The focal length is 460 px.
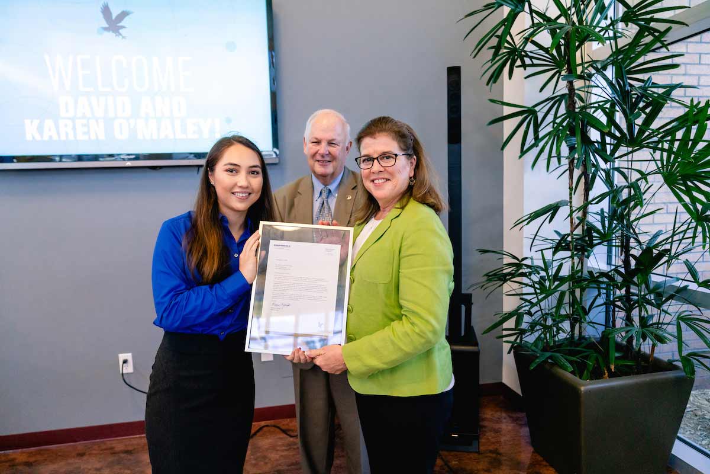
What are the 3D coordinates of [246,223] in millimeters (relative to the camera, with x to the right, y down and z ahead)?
(-365, -45, 1552)

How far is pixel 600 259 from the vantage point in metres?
2.70

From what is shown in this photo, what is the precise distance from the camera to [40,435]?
8.54 ft

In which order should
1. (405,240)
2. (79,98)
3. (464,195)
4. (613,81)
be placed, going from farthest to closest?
1. (464,195)
2. (79,98)
3. (613,81)
4. (405,240)

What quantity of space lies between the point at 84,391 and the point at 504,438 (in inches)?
94.3

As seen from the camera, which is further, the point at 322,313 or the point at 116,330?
the point at 116,330

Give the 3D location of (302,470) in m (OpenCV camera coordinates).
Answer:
(-0.25, 1.10, 2.18)

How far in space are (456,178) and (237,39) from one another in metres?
1.42

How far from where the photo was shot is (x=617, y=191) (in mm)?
1828

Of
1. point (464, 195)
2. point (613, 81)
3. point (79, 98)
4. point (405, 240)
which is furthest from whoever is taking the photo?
point (464, 195)

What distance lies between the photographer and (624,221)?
1970 millimetres

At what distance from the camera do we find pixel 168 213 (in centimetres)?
267

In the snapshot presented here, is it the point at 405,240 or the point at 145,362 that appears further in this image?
the point at 145,362

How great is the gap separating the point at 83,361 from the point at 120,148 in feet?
4.02

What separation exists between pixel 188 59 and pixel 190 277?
63.1 inches

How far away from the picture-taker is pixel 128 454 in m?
2.51

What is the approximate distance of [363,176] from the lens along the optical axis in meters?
1.37

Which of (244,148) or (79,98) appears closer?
(244,148)

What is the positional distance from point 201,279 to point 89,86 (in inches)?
65.2

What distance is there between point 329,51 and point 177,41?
84 cm

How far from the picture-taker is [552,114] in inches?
108

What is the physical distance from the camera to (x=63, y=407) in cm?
263

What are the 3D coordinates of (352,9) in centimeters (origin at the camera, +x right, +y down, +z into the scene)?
(-2, -134, 271)
